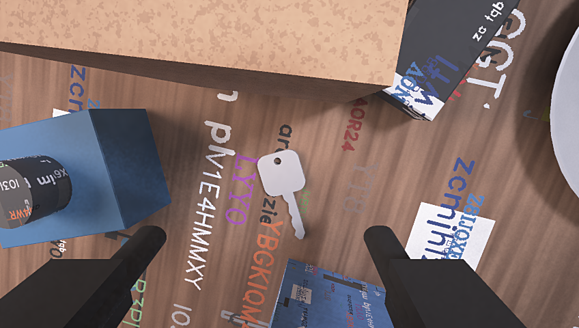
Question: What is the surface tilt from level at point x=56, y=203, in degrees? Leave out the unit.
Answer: 89

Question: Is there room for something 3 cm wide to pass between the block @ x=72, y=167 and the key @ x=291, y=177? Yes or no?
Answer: yes

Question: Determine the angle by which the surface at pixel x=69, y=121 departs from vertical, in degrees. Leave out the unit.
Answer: 90

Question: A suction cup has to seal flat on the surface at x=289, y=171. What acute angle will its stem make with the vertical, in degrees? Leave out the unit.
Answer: 0

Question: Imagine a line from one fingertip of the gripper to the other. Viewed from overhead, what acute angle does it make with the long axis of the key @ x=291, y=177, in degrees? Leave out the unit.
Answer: 74

